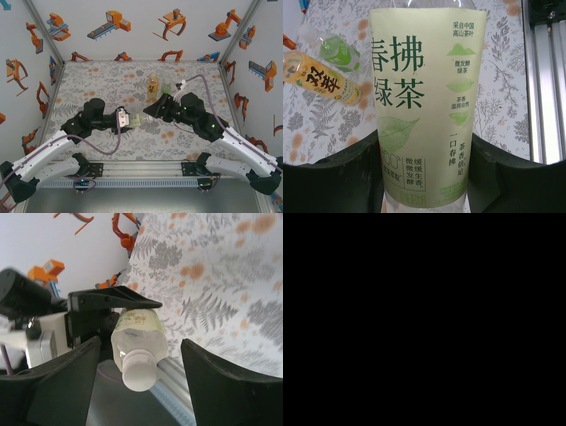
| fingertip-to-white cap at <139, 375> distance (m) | 0.028 |
